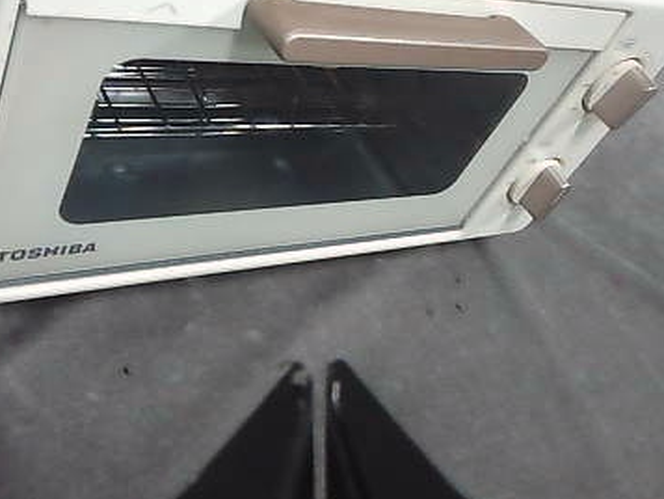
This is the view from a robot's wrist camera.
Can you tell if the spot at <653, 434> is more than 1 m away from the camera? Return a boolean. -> False
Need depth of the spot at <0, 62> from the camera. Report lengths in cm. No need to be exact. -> ~26 cm.
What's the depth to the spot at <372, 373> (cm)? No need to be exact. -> ~46 cm.
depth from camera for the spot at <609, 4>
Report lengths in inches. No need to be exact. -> ~15 in.
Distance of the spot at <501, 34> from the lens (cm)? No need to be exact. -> ~34 cm.
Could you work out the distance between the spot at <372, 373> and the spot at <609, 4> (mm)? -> ~221 mm.
